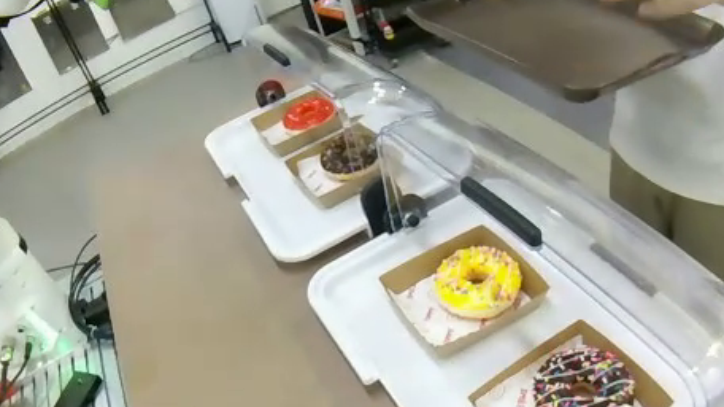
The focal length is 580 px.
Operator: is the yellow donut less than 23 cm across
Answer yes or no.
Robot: yes
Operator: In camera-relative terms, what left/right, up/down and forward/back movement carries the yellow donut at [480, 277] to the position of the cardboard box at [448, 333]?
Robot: 4.2 cm to the left, 5.8 cm down and 3.1 cm back
